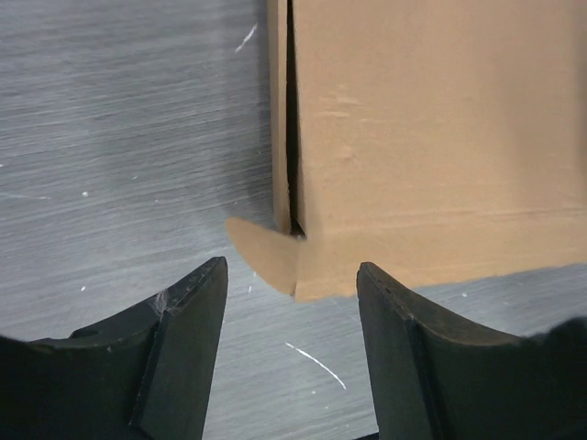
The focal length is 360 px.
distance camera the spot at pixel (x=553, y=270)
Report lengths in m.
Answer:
Roughly 0.356m
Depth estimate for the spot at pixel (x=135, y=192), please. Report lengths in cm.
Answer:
Roughly 26.2cm
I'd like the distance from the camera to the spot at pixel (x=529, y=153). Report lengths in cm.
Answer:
Roughly 23.0cm
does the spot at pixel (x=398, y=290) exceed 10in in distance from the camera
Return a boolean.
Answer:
False
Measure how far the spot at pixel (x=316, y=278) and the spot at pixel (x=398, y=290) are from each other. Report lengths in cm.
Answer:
Roughly 11.8cm
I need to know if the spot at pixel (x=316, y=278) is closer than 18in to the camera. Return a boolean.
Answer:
True
